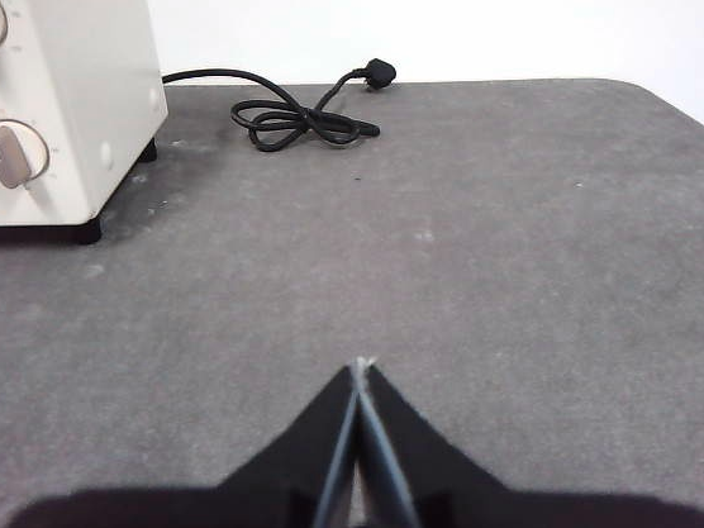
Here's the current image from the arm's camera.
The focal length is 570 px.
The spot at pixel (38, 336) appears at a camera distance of 32.1 centimeters.
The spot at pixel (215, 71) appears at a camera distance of 56.2 centimeters.
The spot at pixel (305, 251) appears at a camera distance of 39.9 centimeters.
